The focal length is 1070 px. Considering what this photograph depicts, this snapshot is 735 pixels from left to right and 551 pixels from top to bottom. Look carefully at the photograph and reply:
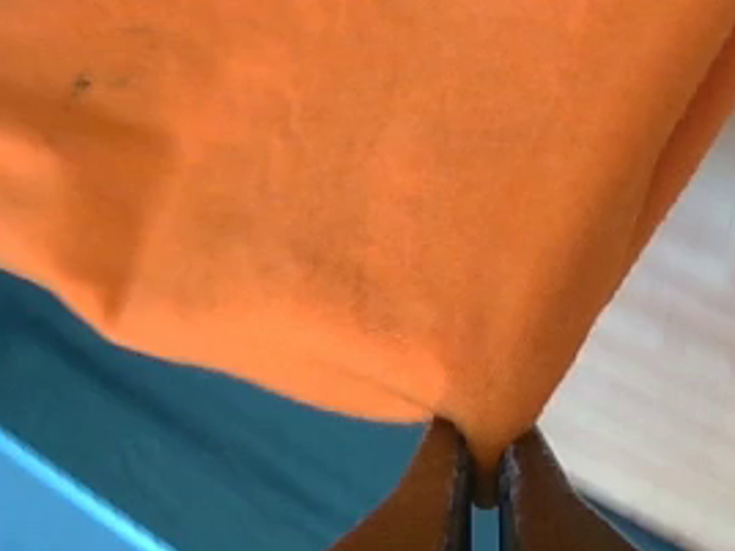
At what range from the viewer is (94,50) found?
232 mm

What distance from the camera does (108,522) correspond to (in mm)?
420

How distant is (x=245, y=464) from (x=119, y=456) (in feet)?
0.214

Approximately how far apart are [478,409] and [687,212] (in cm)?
11.0

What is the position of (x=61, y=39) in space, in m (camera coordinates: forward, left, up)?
(0.231, 0.063, 0.049)

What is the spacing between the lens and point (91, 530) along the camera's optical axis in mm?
433

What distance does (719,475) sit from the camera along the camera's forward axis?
246 mm

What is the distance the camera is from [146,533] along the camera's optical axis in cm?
40.7

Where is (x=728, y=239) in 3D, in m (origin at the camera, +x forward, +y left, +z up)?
(0.223, -0.078, 0.008)

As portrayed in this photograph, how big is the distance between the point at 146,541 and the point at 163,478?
0.122 feet

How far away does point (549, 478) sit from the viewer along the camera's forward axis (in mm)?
111

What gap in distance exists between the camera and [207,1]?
0.236 metres

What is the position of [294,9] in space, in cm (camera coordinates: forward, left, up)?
(23.5, 1.5, 5.8)

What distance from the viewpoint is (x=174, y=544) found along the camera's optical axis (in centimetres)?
39.7

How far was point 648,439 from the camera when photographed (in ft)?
0.838
